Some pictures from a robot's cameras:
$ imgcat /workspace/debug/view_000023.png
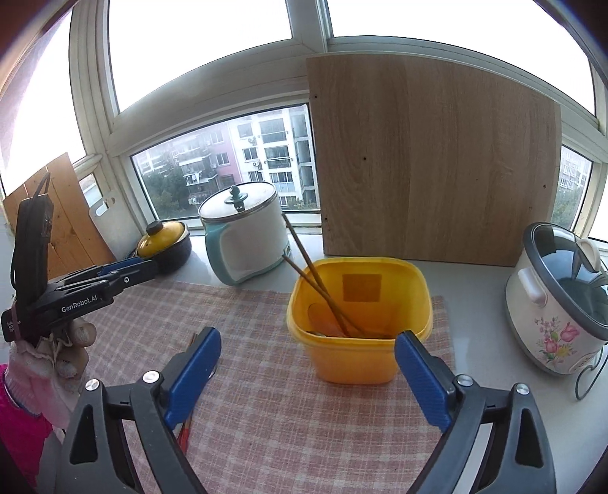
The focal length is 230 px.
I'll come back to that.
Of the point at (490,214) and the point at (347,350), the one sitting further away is the point at (490,214).
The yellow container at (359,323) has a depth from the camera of 342 mm.
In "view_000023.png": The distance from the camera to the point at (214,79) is 360 mm.
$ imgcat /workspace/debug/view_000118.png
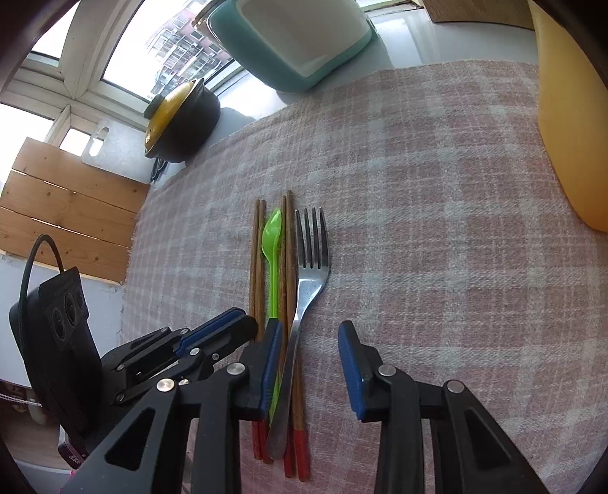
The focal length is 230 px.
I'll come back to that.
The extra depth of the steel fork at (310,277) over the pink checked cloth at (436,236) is 39 mm.
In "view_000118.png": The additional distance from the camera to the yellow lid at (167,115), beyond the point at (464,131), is 154 mm.
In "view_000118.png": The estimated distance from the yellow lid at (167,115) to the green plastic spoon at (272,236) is 299 mm.
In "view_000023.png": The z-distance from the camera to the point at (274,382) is 308 mm.
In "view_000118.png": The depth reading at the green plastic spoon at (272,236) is 168 mm.
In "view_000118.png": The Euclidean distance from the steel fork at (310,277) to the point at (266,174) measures 112 mm.
